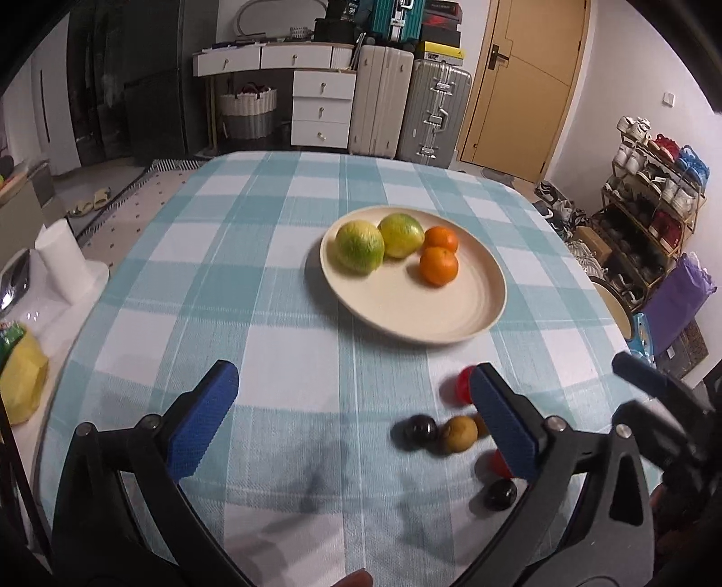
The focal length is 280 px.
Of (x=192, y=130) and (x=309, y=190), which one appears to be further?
(x=192, y=130)

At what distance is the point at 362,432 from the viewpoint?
17.5cm

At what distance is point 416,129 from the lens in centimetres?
138.4

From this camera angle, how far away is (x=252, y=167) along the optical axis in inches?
17.58

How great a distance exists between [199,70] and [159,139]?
0.542 meters

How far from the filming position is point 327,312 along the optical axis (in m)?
0.247

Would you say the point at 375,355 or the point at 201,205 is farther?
the point at 201,205

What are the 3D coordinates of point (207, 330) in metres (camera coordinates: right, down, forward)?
(-0.127, 0.041, 0.216)

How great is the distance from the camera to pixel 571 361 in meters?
0.232

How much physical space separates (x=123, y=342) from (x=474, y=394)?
279 mm

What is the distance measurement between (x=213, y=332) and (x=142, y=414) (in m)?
0.098

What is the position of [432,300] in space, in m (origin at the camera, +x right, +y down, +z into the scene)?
(0.078, 0.017, 0.269)

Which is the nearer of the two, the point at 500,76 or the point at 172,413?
the point at 172,413

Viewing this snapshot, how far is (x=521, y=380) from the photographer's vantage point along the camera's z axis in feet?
0.702

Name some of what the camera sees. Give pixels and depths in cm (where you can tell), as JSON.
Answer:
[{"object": "round table", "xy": [226, 271], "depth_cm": 26.6}, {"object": "white paper roll", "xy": [61, 262]}, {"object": "cream plate", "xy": [451, 316], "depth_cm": 25.6}, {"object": "shoe rack", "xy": [650, 194]}, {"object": "yellow bag", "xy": [20, 379]}]

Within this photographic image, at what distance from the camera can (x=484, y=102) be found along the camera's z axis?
1.588m

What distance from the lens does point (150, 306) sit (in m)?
0.221
